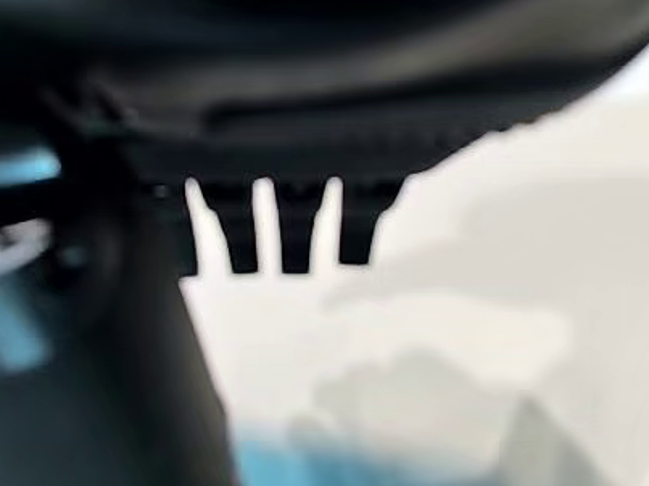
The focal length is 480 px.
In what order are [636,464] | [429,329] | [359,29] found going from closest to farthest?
[359,29] → [636,464] → [429,329]

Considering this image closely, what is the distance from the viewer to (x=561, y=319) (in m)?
0.210

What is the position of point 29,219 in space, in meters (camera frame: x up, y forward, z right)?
(0.003, 0.059, -0.037)

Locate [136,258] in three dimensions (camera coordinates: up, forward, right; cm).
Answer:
(-0.2, 6.6, -2.6)

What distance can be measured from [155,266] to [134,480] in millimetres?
32

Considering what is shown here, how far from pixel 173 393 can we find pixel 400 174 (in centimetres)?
5.0

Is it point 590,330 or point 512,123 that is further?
point 590,330

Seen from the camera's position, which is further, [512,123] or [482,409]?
[482,409]

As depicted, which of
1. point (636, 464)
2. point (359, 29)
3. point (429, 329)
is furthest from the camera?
point (429, 329)

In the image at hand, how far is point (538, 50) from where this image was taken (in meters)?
0.054

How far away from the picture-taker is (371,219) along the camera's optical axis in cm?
13.4

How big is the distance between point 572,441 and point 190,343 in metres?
0.175

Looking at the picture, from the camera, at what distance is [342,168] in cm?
7.5

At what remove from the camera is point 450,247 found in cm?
26.4

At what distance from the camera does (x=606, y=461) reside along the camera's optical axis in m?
0.182

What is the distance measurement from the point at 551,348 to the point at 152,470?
18.3cm

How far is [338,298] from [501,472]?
0.425 ft

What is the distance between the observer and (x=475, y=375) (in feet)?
0.733

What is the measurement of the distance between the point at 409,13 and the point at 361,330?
0.784ft

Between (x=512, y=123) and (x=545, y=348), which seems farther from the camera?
(x=545, y=348)

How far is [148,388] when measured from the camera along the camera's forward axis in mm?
68

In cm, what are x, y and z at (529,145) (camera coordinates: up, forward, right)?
(5.1, 26.9, 10.7)

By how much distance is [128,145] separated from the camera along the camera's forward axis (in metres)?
0.065
